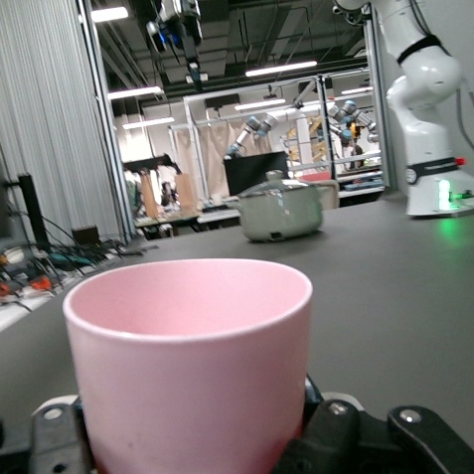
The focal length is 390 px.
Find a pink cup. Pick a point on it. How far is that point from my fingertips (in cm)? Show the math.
Where the fingertips would meet: at (208, 388), depth ≈ 16.4 cm
Pink cup: at (191, 348), depth ≈ 8.1 cm
Forward = object depth − fingertip depth = 8.1 − 16.4 = -8.3 cm
Right of the fingertips ≈ 0.2 cm
Down from the fingertips ≈ -4.0 cm
Total distance = √(forward² + right² + down²) = √((-8.3)² + 0.2² + (-4.0)²) = 9.2 cm
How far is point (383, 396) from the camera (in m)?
0.280
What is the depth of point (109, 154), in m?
1.667
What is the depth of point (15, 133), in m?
2.730
